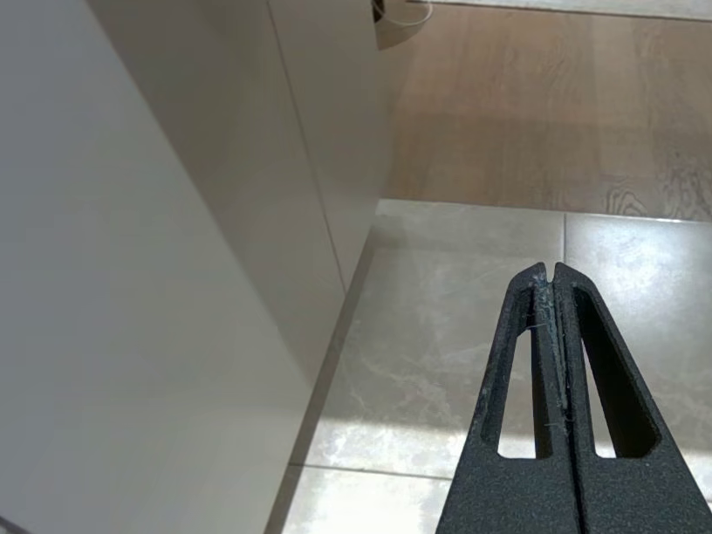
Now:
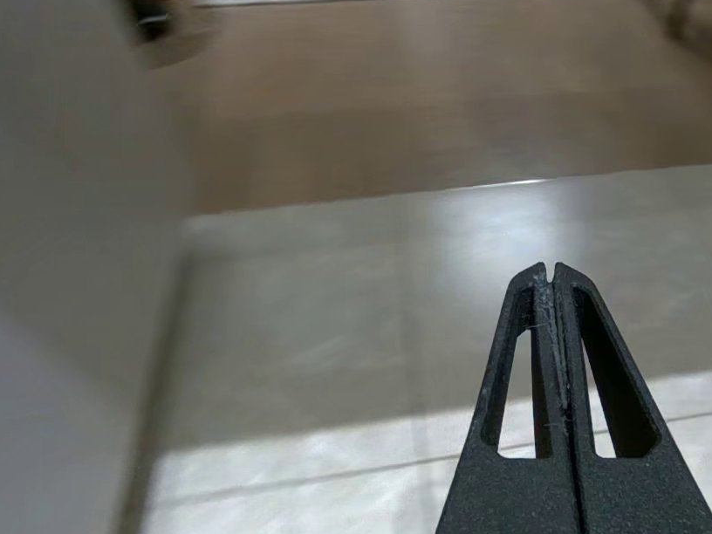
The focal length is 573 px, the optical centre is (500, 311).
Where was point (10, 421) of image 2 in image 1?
[235, 371]
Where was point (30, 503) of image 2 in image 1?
[233, 447]
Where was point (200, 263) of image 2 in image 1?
[376, 244]
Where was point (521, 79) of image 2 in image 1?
[706, 114]
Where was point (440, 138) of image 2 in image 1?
[616, 161]
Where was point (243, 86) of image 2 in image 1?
[434, 80]
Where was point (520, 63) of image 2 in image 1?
[708, 97]
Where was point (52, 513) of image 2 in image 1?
[245, 460]
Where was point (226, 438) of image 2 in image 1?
[379, 418]
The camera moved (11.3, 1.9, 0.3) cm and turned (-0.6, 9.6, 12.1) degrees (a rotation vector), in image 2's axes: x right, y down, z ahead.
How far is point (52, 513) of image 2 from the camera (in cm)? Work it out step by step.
In image 1: (245, 460)
Lens distortion: small
Without the rotation = (245, 460) rotated by (0.6, -9.6, -12.1) degrees = (163, 532)
Disparity in x = 163 − 52 = 111 px
Pixels from centre = 163 − 500 = -337 px
Depth = (focal length × move right − pixels from centre × move ahead) ÷ disparity = (573 × 11.3 − (-337) × 0.3) ÷ 111 = (6474.9 − (-101.1)) ÷ 111 = 6576 ÷ 111 = 59.2 cm
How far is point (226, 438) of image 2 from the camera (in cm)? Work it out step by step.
In image 1: (379, 418)
Lens distortion: small
Without the rotation = (379, 418) rotated by (0.6, -9.6, -12.1) degrees = (301, 451)
Disparity in x = 301 − 226 = 75 px
Pixels from centre = 301 − 500 = -199 px
Depth = (focal length × move right − pixels from centre × move ahead) ÷ disparity = (573 × 11.3 − (-199) × 0.3) ÷ 75 = (6474.9 − (-59.7)) ÷ 75 = 6534.6 ÷ 75 = 87.1 cm
